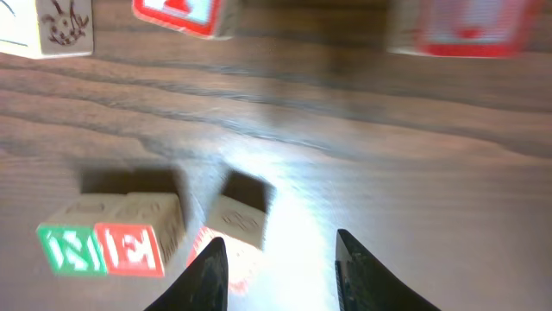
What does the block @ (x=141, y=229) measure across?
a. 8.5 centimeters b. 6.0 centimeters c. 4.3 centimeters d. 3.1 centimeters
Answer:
c
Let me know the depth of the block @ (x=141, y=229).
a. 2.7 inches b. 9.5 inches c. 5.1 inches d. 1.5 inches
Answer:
c
